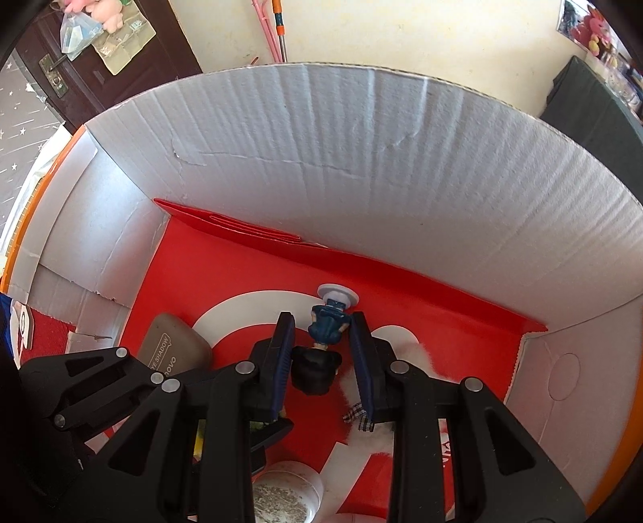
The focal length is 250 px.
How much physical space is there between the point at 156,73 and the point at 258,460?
156.5cm

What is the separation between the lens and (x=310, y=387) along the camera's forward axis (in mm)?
100

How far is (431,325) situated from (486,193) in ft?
0.275

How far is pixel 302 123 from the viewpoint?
0.193ft

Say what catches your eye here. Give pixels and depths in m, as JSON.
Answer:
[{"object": "checked scrap", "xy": [358, 416], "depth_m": 0.098}, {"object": "small figurine", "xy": [320, 354], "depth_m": 0.102}, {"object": "white cardboard box", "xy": [362, 169], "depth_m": 0.066}]

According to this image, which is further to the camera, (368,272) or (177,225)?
(177,225)

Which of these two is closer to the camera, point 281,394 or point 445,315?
point 281,394

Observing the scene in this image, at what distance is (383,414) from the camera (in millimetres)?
65

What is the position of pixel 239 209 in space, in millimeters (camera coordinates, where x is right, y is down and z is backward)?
(-39, -23, -117)

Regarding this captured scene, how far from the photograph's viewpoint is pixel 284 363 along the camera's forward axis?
0.088m

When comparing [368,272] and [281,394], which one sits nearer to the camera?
[281,394]

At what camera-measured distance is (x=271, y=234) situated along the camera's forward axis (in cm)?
12.3

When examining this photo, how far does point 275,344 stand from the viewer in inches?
3.59

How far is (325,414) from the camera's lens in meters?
0.110

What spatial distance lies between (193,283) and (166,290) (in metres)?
0.025

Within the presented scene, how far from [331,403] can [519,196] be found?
12.0 cm

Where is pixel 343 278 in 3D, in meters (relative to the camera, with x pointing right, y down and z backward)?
(0.013, 0.011, -0.131)

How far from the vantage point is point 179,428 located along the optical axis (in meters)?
0.050
